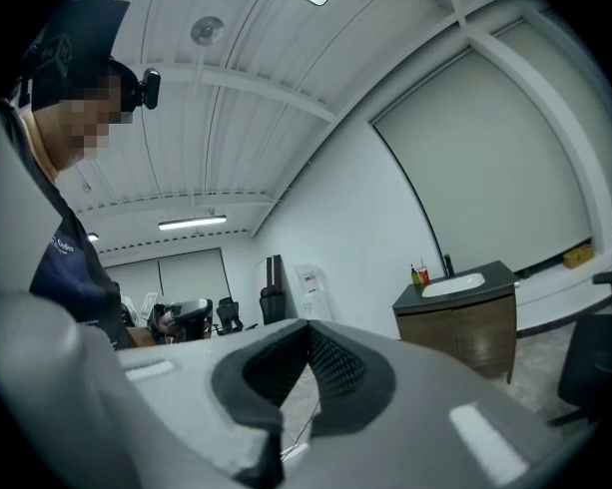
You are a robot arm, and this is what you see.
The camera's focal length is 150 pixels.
How far into the scene is the spot at pixel <364, 205>, counting from the camera? Answer in m.
1.54 m
the depth at the spot at pixel <198, 204>? Answer in m.
2.05 m
Could you tell me how far apart the spot at pixel <306, 251> and the spot at pixel <281, 237> really are? Answer in m.
0.85 m
At what distance from the camera does the spot at pixel <281, 237> appear? Answer in m.
3.06 m
Between the spot at pixel <345, 316> and the spot at pixel <364, 205>, what's the distance? Answer in m.
1.50 m
Find the depth of the spot at pixel <306, 251>. Answer in m.
2.45 m
2.8 m — is the spot at pixel <365, 177> closer than that to the camera? (Y/N)
Y
The spot at pixel <347, 116> is less than 3.3 m from camera, true? (Y/N)
Y
